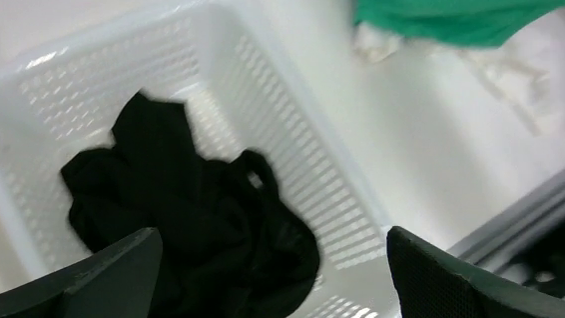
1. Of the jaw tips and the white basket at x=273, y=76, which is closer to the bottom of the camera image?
the jaw tips
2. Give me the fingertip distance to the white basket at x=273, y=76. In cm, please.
24.9
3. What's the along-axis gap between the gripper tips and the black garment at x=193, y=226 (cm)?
9.6
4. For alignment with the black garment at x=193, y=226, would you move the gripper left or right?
left
